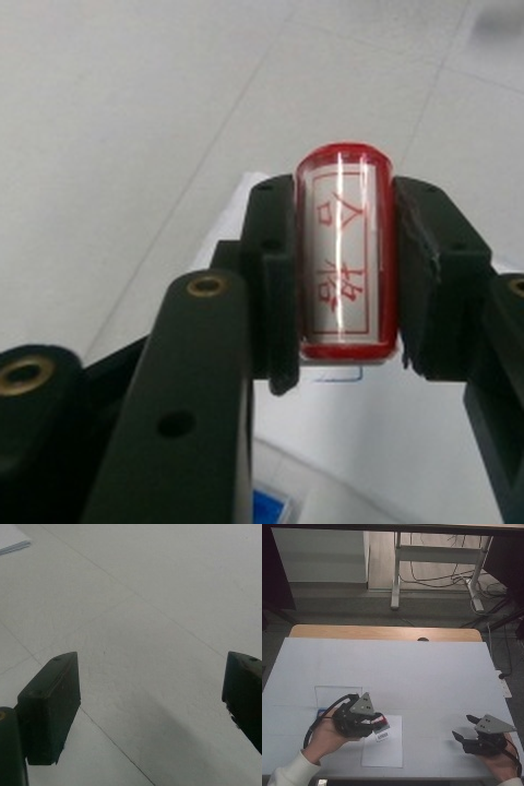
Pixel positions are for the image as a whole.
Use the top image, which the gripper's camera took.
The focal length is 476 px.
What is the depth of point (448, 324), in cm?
8.7
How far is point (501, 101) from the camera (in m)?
0.247
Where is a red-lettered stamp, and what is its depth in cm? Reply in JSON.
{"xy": [345, 262], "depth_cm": 10.3}
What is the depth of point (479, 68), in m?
0.256
